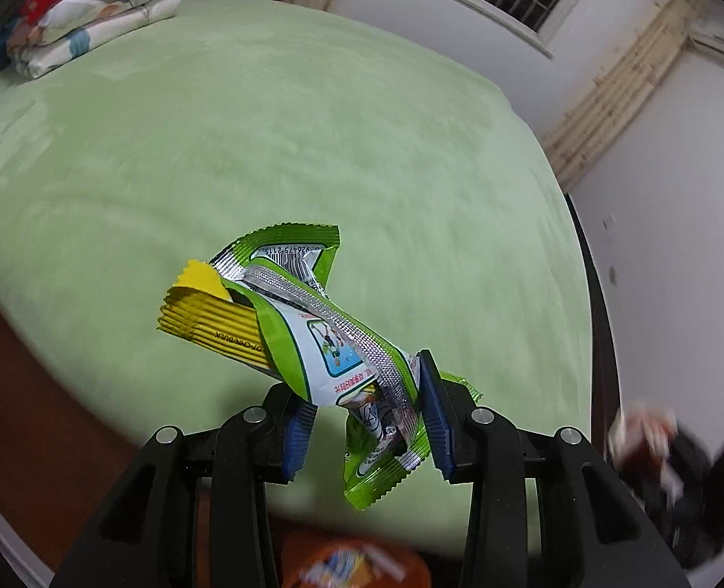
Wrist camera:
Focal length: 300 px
Operator: Is the camera more than 10 cm away from the point at x=406, y=539? (Y/N)
Robot: Y
Operator: At what distance from the camera does the green wrapper at x=320, y=342 appear in cm? Round it.
Robot: 9 cm
Operator: Estimate the distance from the camera to the point at x=604, y=256. In cm, please. Round it.
Robot: 146 cm
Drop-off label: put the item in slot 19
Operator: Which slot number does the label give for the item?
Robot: The label says the item goes in slot 19.
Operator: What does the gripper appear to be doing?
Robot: picking up crumpled wrappers
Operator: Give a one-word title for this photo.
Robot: Cleanup
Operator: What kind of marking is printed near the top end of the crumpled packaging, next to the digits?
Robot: a black and white barcode
